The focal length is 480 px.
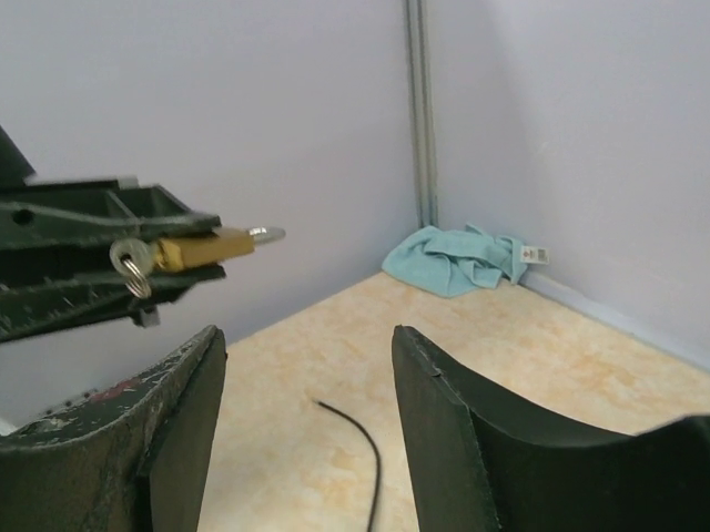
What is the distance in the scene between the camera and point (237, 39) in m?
0.712

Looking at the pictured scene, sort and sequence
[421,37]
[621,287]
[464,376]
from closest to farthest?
1. [464,376]
2. [621,287]
3. [421,37]

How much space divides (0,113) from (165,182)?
0.738ft

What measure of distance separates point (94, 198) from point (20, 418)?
703 millimetres

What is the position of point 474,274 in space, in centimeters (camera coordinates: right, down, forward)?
(22.0, 1.6, 90.9)

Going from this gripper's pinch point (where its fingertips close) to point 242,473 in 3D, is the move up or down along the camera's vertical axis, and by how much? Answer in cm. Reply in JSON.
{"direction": "down", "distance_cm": 24.7}

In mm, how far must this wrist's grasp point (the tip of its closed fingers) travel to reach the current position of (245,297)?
754

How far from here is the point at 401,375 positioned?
0.441 ft

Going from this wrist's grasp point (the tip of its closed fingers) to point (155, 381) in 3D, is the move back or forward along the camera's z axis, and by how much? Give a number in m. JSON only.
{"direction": "back", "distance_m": 0.054}

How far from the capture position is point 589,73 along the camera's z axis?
26.85 inches

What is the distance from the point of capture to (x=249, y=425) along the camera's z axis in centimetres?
67.7

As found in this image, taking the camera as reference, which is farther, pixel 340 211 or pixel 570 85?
pixel 340 211

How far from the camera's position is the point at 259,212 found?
0.835 metres

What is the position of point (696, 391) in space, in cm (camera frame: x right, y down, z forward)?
(43.9, 16.3, 64.1)

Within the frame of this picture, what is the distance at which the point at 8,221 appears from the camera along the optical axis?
184mm

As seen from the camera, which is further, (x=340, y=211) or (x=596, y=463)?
(x=340, y=211)

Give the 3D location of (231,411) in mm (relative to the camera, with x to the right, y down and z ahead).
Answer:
(-185, 218, 703)

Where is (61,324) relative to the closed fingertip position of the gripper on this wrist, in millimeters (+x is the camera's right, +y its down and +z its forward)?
(-121, 5, 62)

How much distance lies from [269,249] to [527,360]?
470 mm

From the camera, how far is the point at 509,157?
852 millimetres

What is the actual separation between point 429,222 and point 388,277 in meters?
0.185

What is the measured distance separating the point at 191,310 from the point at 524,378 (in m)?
0.552

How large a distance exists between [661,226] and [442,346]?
0.349m

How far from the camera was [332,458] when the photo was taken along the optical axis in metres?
0.613

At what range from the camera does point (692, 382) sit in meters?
0.656

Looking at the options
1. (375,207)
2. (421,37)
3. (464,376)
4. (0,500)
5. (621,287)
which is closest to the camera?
(0,500)

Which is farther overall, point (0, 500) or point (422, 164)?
point (422, 164)
